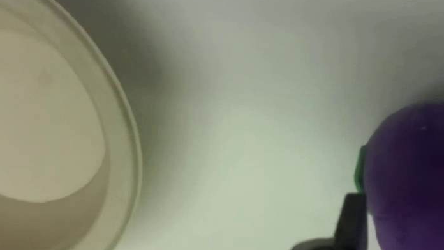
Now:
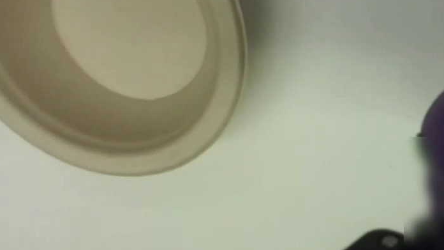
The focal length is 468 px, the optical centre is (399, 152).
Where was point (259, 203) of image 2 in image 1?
out of view
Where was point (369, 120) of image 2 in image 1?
[292, 227]
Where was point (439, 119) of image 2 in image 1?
moved
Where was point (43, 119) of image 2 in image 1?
out of view
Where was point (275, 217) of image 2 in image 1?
out of view
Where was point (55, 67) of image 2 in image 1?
out of view
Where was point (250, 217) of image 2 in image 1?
out of view
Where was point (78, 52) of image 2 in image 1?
out of view
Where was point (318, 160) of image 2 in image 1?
out of view
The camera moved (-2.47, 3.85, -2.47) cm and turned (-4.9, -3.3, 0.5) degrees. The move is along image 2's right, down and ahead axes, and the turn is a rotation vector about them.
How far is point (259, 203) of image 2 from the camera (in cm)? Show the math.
In image 1: out of view, so can't triangulate
Depth ≈ 31.2 cm
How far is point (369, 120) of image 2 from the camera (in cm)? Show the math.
In image 1: (292, 227)
Lens distortion: small
Without the rotation = (292, 227) rotated by (4.9, 3.3, -0.5) degrees = (321, 187)
Shift in y = 187 - 120 = 67 px
Pixels from centre = 187 - 152 = 35 px
Depth = (focal length · move down - pixels from centre · move ahead) / shift = (468 · 3.85 - 35 · (-2.47)) / 67 = (1801.8 - (-86.45)) / 67 = 1888.25 / 67 = 28.2 cm
